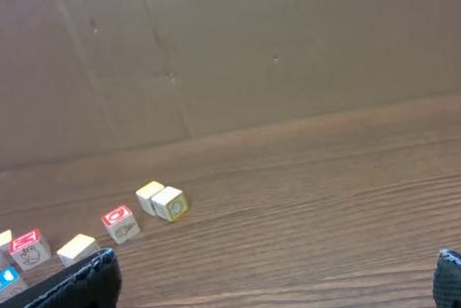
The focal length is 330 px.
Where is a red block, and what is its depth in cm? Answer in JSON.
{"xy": [119, 218], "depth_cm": 39.1}
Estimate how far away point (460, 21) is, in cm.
55.5
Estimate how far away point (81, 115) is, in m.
0.62
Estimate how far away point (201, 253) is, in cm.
35.6
